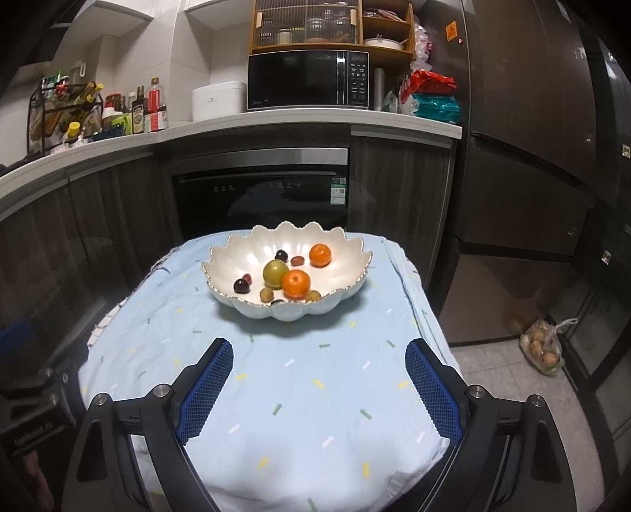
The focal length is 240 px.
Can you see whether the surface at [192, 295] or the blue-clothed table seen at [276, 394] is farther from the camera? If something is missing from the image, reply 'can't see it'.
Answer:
surface at [192, 295]
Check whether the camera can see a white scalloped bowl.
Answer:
Yes
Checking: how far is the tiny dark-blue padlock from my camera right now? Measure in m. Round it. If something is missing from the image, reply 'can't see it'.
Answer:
can't see it
